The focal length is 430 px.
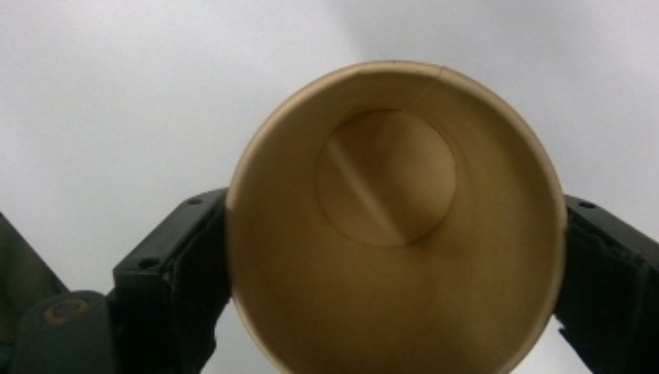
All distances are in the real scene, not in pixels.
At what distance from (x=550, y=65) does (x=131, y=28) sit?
263 mm

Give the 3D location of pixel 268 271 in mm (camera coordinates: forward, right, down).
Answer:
(93, -13, 19)

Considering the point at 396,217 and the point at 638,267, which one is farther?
the point at 396,217

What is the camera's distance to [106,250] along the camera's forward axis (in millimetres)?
298

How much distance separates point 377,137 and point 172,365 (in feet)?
0.349

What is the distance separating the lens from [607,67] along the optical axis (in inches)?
10.20

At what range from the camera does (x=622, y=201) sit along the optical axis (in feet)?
0.900

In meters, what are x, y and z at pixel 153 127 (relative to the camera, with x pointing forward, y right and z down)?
(0.282, -0.116, -0.039)

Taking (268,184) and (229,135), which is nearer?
(268,184)

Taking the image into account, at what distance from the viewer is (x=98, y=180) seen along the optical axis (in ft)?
0.952

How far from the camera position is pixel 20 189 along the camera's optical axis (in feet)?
0.964

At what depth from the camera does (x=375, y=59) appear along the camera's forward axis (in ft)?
0.873

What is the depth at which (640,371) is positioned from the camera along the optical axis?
6.6cm

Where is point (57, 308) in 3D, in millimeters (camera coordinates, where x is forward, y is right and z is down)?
(65, -41, 19)

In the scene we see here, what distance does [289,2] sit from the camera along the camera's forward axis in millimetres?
262

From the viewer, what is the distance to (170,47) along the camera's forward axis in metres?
0.271

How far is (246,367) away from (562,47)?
0.304m

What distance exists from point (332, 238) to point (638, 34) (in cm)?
24.1

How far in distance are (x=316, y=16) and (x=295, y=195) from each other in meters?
0.172

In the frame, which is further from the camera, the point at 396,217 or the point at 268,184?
the point at 396,217

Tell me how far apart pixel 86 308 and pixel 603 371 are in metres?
0.086

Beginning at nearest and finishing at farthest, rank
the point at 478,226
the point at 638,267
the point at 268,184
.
the point at 638,267
the point at 268,184
the point at 478,226

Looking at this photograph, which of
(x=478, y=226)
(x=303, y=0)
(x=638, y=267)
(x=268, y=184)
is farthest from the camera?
(x=303, y=0)
